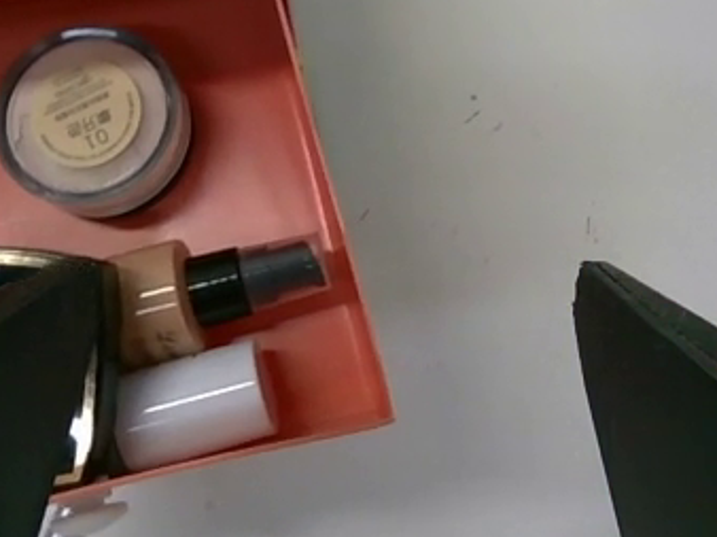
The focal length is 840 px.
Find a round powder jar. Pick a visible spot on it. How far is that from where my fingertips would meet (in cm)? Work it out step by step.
Where the fingertips would meet: pixel (331, 281), depth ≈ 14.9 cm
Round powder jar: pixel (88, 107), depth ≈ 27.4 cm
Ahead = object depth − fingertip depth = 27.4 − 14.9 = 12.5 cm
Right of the fingertips ≈ -8.5 cm
Down from the fingertips ≈ -4.1 cm
Distance = √(ahead² + right² + down²) = √(12.5² + (-8.5)² + (-4.1)²) = 15.7 cm
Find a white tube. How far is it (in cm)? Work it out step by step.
Pixel: (187, 408)
Opposite edges: (117, 428), (266, 386)
Apparent size = √((266 − 117)² + (428 − 386)²) = 155 px
Actual size ≈ 4.5 cm
Depth = focal length × actual size ÷ apparent size = 840 × 4.5 ÷ 155 = 24.4 cm
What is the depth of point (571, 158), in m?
0.446
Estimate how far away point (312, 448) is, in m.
0.399
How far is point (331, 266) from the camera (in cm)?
27.0
